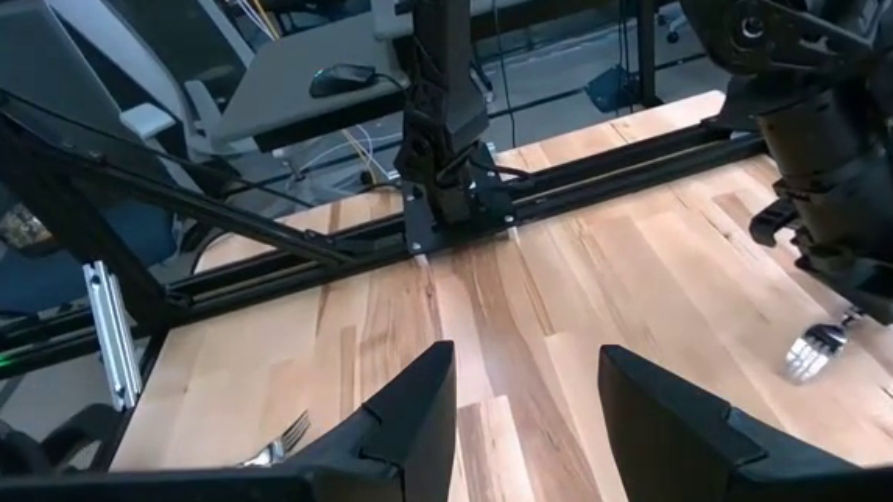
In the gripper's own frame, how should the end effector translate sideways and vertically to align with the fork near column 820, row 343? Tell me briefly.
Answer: It's 0.235m right and 0.124m down.
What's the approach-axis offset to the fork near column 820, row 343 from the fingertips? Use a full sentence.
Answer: Projected onto the approach axis, the distance from the fingertips to the fork near column 820, row 343 comes to 0.239m.
